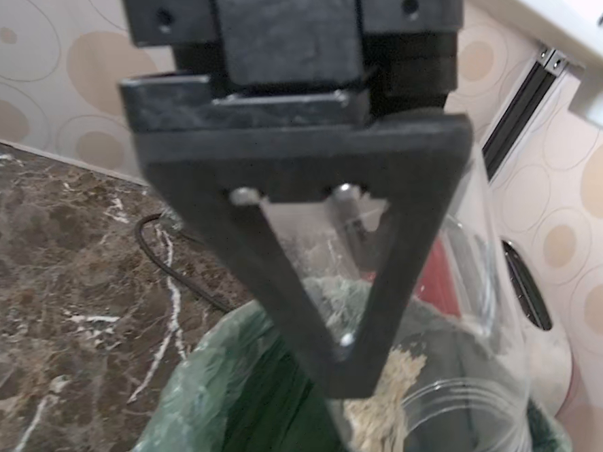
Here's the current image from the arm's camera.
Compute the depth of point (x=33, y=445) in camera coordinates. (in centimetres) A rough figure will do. That's 40 centimetres.
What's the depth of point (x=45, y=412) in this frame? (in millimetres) It's about 421 millimetres away.
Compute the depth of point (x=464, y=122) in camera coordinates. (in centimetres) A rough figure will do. 8 centimetres.
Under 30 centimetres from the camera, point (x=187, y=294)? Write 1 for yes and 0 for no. 0
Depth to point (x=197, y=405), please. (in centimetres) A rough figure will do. The camera is 18 centimetres from point (x=197, y=405).
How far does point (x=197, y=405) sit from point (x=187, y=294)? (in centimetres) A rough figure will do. Close to 40 centimetres.
